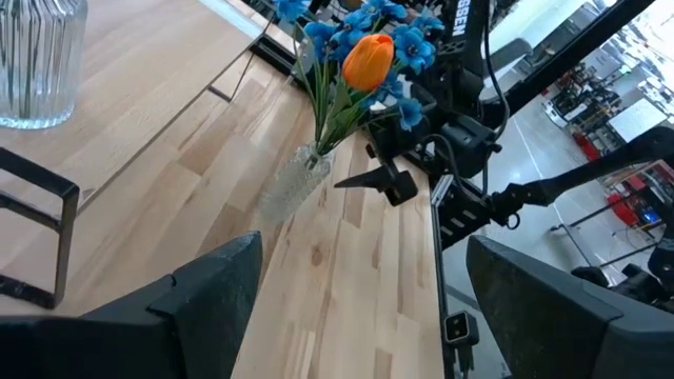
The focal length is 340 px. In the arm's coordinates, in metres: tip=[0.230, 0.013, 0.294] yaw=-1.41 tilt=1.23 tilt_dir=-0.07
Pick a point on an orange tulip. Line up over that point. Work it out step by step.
Orange tulip: pixel (369, 62)
Spot straight below the gripper: below the picture
Gap right in the picture ≈ 0.020 m
Gap up in the picture ≈ 0.190 m
Picture right, in the arm's axes = (cos(yaw), sin(yaw)) = (cos(-1.41), sin(-1.41)) = (0.160, -0.987)
Picture up, in the arm's axes = (-sin(yaw), cos(yaw)) = (0.987, 0.160)
Move = gap right × picture right + gap up × picture up = 0.020 × (0.160, -0.987) + 0.190 × (0.987, 0.160) = (0.191, 0.011) m
Goal = tip + move = (0.230, 0.013) + (0.191, 0.011) = (0.421, 0.024) m
Distance to move = √(0.191² + 0.011²) = 0.191 m
Lined up to begin with (within 0.02 m)? 0.191 ≥ 0.02, so no
